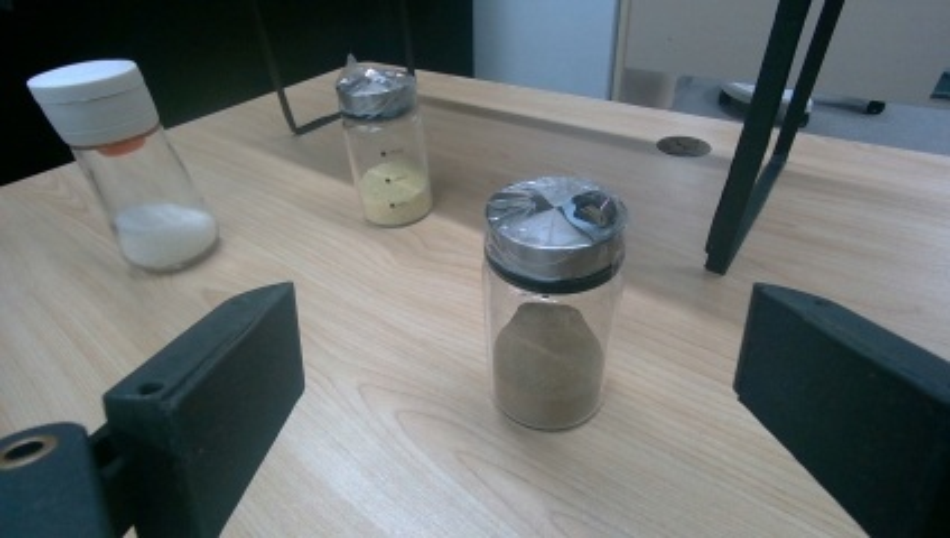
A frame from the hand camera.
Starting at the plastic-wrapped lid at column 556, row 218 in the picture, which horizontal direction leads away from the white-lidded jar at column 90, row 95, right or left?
Right
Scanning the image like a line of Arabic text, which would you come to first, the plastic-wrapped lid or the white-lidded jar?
The plastic-wrapped lid
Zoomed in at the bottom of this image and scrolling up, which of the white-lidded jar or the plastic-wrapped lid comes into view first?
The plastic-wrapped lid
